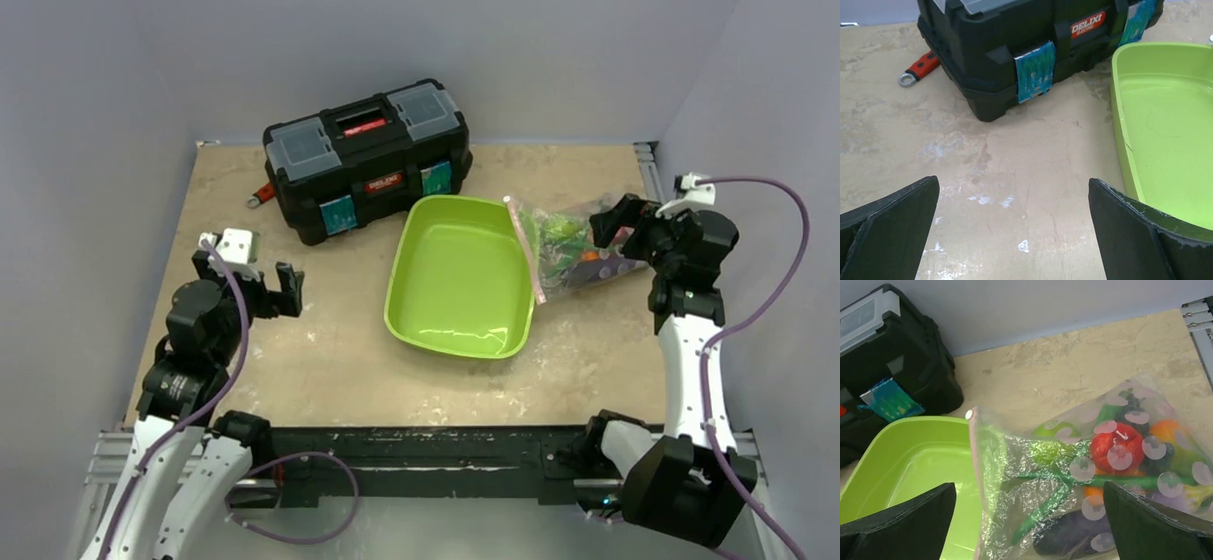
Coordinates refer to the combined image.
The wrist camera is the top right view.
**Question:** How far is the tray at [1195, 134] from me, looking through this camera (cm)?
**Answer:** 46.8 centimetres

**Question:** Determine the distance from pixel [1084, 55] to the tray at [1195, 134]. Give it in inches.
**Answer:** 10.0 inches

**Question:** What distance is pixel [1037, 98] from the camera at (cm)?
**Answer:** 49.1 centimetres

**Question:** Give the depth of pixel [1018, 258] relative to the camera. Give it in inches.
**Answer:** 14.0 inches

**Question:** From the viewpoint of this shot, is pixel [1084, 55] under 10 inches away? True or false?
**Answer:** false

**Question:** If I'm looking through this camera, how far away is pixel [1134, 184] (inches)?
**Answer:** 13.1 inches

